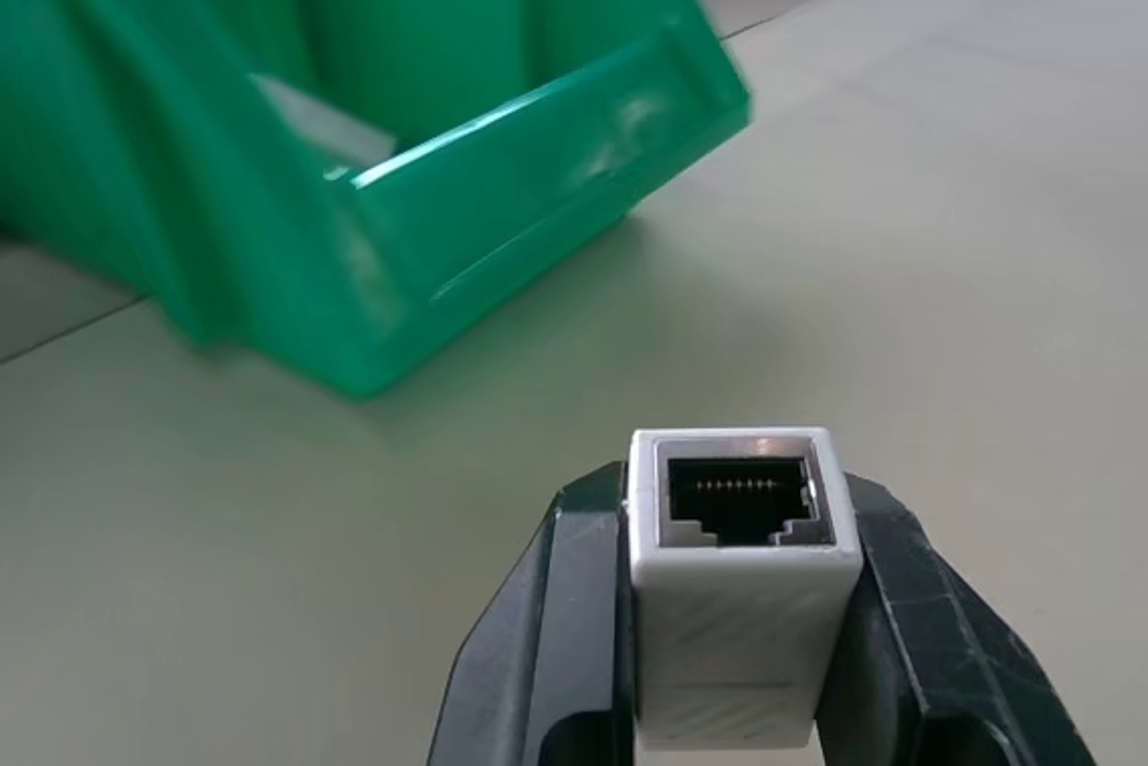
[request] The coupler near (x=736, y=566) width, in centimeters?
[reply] 2.0 centimeters
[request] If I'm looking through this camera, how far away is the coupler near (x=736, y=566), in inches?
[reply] 2.7 inches
